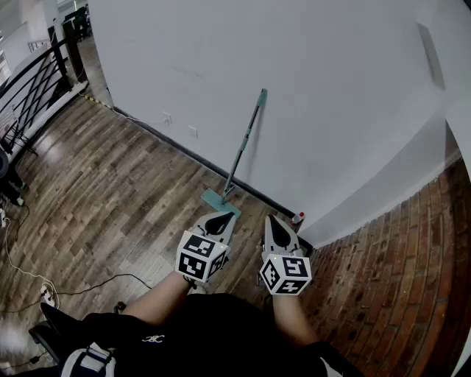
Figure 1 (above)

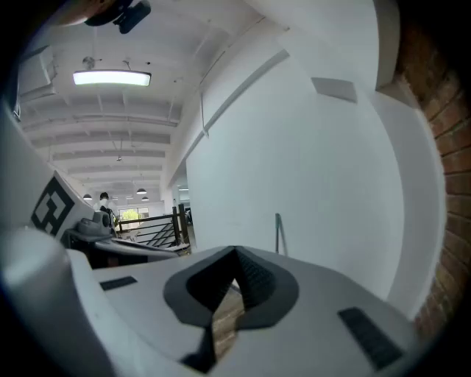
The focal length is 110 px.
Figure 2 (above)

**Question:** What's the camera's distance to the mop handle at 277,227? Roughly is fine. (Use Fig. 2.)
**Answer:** 66 centimeters.

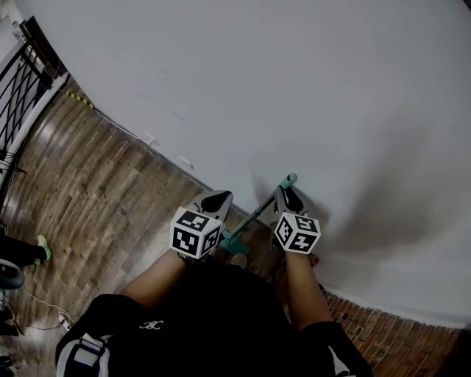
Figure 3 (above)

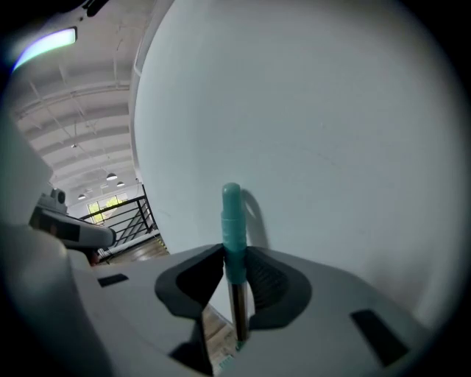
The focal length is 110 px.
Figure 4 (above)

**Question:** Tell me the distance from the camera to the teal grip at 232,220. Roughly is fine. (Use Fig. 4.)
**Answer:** 10 centimeters from the camera.

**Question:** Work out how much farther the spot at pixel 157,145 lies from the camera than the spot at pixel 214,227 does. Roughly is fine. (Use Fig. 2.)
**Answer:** Estimated 204 centimeters.

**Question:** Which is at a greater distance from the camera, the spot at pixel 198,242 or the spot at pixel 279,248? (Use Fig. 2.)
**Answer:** Farther: the spot at pixel 198,242

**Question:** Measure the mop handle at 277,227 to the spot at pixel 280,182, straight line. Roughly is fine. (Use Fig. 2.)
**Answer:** Roughly 29 centimeters in a straight line.

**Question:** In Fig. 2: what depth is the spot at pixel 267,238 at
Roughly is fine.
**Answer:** About 76 centimeters from the camera.

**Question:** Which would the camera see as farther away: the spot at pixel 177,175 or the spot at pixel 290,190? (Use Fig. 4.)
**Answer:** The spot at pixel 177,175, by depth.

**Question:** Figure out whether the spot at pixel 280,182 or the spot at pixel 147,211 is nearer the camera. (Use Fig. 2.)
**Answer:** It's the spot at pixel 280,182.

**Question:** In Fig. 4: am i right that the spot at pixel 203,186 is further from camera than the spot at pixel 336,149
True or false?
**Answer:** true

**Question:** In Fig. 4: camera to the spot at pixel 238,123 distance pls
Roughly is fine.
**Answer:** Somewhere near 9 centimeters.

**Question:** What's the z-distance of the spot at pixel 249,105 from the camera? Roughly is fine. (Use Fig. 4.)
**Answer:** It's 8 centimeters away.

